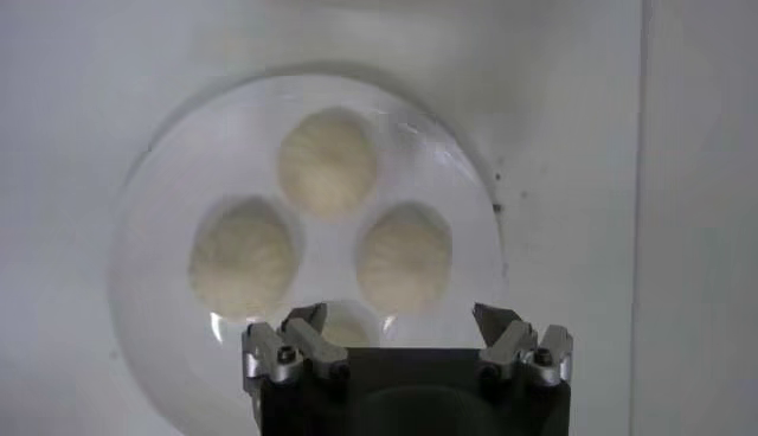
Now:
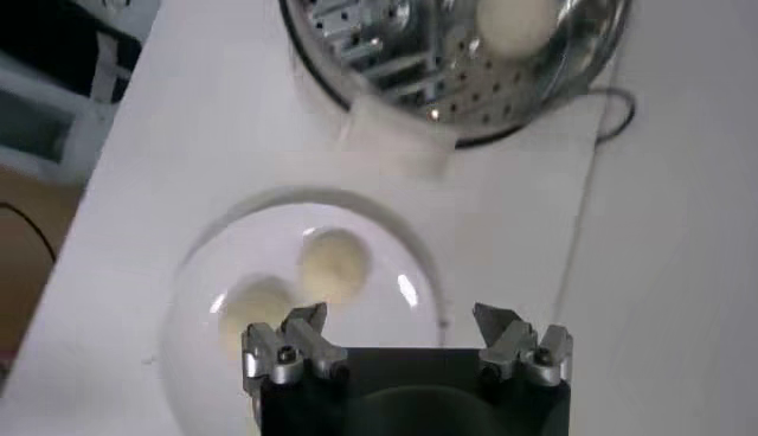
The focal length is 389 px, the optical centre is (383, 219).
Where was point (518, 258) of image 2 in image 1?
[575, 95]
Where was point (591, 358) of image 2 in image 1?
[700, 208]
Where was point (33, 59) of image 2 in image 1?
out of view
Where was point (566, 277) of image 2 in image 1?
[647, 107]
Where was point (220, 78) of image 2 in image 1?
out of view
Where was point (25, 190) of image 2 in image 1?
out of view
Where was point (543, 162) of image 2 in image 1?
out of view
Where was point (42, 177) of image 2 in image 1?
out of view
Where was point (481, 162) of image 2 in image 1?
out of view
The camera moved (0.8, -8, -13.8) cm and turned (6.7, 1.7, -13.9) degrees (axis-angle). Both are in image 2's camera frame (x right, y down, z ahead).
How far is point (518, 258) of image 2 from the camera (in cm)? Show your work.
In image 1: (575, 95)
Lens distortion: small
With the camera's turn undone = (575, 95) rotated by (-6.7, -1.7, 13.9) degrees = (575, 190)
Parallax in y = 190 - 258 = -68 px
Pixels from centre = 190 - 219 = -29 px
Depth = (focal length * move down - pixels from centre * move ahead) / parallax = (389 * (-8) - (-29) * (-13.8)) / (-68) = (-3112 - 400.2) / (-68) = -3512.2 / (-68) = 51.6 cm
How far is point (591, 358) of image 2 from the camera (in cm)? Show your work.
In image 1: (700, 208)
Lens distortion: small
With the camera's turn undone = (700, 208) rotated by (-6.7, -1.7, 13.9) degrees = (674, 328)
Parallax in x = 674 - 591 = 83 px
Pixels from centre = 674 - 383 = 291 px
Depth = (focal length * move right - pixels from centre * move ahead) / parallax = (389 * 0.8 - 291 * (-13.8)) / 83 = (311.2 - (-4015.8)) / 83 = 4327 / 83 = 52.1 cm
